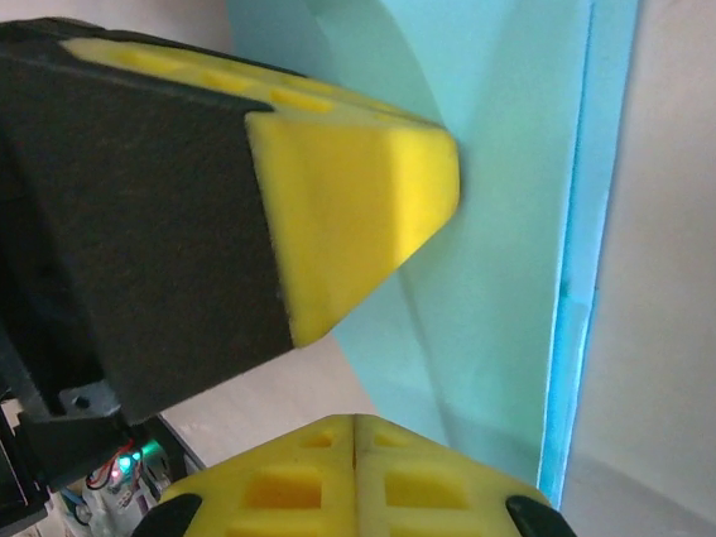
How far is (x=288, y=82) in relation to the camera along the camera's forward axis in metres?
0.091

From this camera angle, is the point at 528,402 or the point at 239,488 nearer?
the point at 239,488

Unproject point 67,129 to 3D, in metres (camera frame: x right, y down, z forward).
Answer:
(-0.036, -0.017, 0.060)

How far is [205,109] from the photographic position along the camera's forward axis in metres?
0.060

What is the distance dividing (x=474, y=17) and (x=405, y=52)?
0.050 feet

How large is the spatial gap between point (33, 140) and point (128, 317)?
27mm

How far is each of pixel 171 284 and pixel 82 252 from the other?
1.2 cm

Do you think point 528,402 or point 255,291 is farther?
point 528,402

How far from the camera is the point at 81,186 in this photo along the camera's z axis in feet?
0.206

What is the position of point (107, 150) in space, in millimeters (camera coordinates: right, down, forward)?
(-31, -15, 61)

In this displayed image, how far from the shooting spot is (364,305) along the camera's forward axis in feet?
0.408

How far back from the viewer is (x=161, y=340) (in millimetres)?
73

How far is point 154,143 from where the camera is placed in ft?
0.202

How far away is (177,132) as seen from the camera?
6.1 cm

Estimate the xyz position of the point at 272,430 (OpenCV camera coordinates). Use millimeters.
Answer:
(-34, 63, 194)

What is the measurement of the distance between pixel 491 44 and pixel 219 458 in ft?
0.796

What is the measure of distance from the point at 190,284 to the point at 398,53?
2.25 inches

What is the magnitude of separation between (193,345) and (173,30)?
11.6 cm

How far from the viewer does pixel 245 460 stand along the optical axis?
0.241 feet

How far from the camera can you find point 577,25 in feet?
0.226

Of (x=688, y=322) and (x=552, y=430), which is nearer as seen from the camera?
(x=688, y=322)
